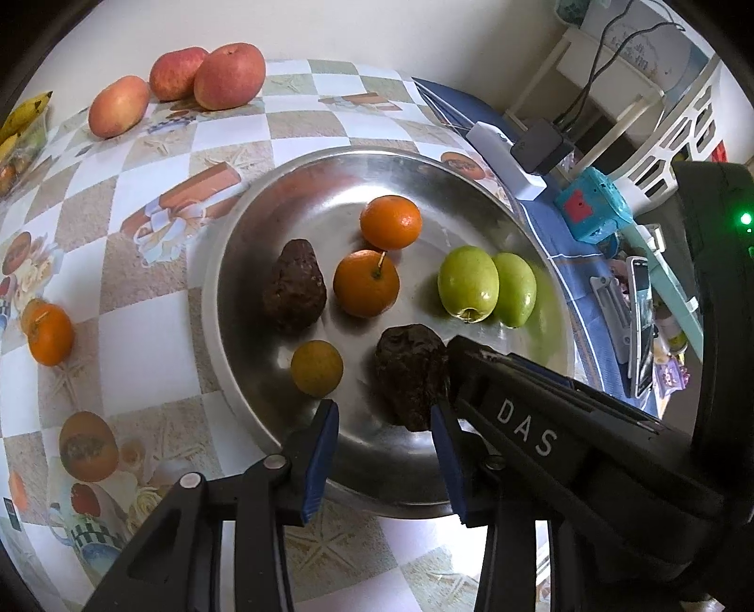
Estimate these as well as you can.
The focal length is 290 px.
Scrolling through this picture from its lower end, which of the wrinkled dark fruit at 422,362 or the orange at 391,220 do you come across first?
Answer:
the wrinkled dark fruit
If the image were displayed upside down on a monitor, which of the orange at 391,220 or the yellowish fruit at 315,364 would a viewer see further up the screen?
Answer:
the yellowish fruit
